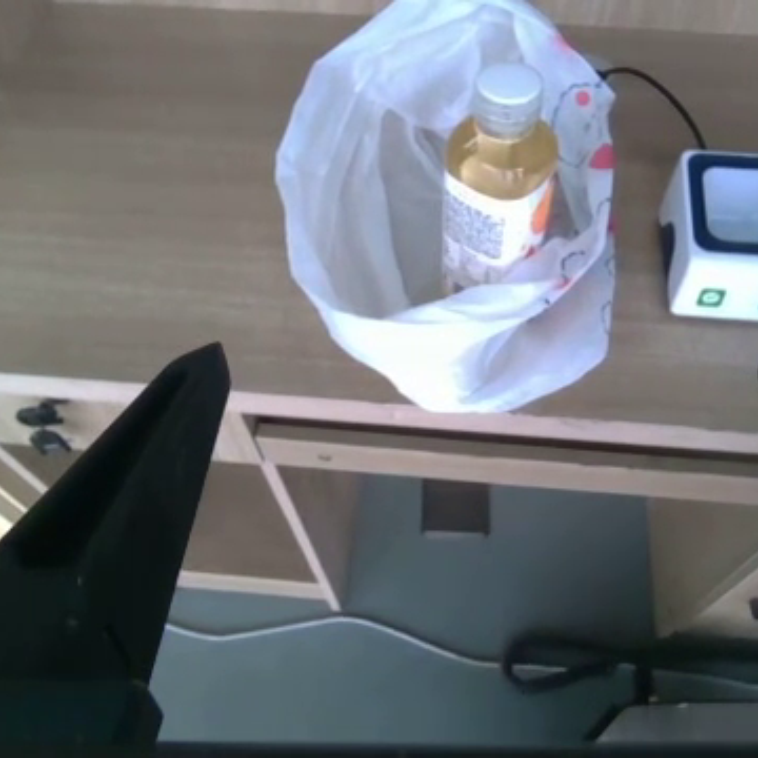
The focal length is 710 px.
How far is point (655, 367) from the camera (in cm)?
49.1
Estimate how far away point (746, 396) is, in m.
0.479
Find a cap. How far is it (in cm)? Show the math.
Pixel: (508, 85)
Opposite edges: (507, 64), (507, 135)
Apparent span = 135 − 64 = 71 px
Actual span ≈ 3.9 cm
Depth = focal length × actual span / apparent span = 710 × 3.9 / 71 = 39.0 cm
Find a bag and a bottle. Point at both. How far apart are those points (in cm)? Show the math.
Bag: at (481, 348), depth ≈ 43.1 cm
Bottle: at (504, 144), depth ≈ 39.4 cm
Offset in the image plane ≈ 11.3 cm
Depth offset = 43.1 − 39.4 = 3.7 cm
Total distance = √(offset in the image plane² + depth offset²) = √(11.3² + 3.7²) = 11.9 cm
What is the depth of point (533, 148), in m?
0.399
